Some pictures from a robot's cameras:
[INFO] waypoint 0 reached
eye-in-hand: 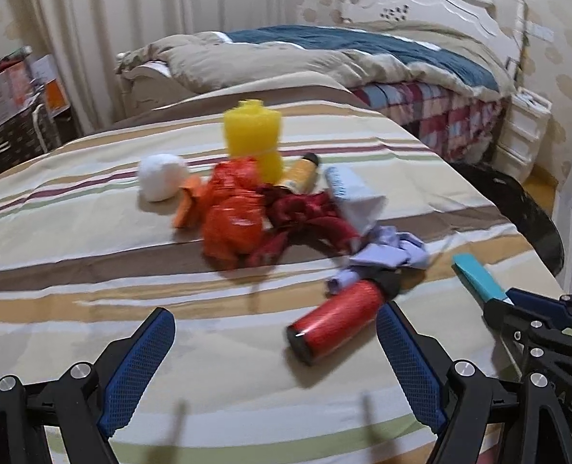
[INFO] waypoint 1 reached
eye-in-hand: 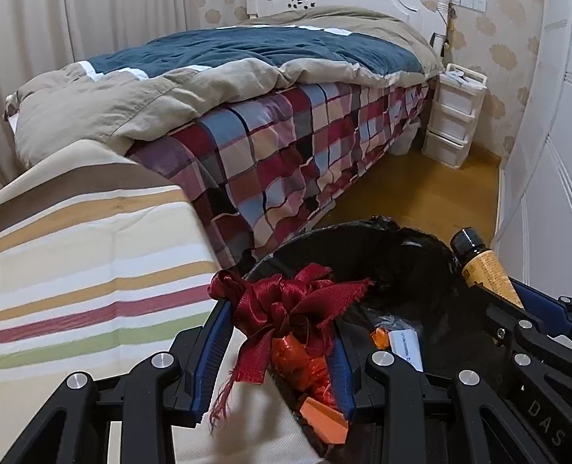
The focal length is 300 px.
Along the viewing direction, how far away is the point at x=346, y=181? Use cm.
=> Somewhere near 90.5cm.
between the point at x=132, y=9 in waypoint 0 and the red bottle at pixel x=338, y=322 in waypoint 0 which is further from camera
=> The point at x=132, y=9 in waypoint 0 is further.
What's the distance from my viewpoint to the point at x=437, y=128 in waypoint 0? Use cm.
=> Estimated at 85.5cm.
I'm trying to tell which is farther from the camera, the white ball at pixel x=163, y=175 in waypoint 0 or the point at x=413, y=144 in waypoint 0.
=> It's the point at x=413, y=144 in waypoint 0.
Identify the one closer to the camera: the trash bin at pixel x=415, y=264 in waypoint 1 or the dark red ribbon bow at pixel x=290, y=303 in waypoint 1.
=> It looks like the dark red ribbon bow is nearer.
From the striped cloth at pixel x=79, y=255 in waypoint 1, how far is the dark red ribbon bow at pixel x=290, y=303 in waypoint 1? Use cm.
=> ~17.8cm
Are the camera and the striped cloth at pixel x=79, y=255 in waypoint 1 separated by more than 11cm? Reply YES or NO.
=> YES
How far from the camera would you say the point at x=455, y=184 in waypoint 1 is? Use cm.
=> 141.9cm or so.
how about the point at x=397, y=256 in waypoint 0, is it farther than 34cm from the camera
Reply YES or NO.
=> NO
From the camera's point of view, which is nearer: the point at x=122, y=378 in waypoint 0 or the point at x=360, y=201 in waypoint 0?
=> Pretty sure it's the point at x=122, y=378 in waypoint 0.
